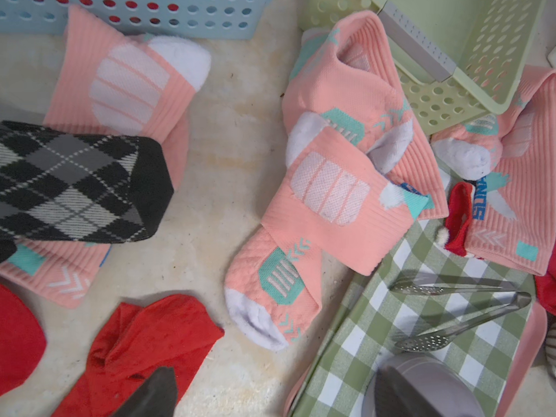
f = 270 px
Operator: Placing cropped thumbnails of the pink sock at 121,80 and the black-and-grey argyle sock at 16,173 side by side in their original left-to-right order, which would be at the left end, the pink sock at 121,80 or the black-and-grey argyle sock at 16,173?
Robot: the black-and-grey argyle sock
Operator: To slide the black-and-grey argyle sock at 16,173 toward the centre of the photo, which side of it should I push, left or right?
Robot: left
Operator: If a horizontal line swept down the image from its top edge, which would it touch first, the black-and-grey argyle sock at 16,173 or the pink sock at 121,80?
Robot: the pink sock
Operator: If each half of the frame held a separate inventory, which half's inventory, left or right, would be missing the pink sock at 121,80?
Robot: right
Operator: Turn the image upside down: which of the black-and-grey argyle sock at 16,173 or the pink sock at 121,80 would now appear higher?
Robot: the black-and-grey argyle sock
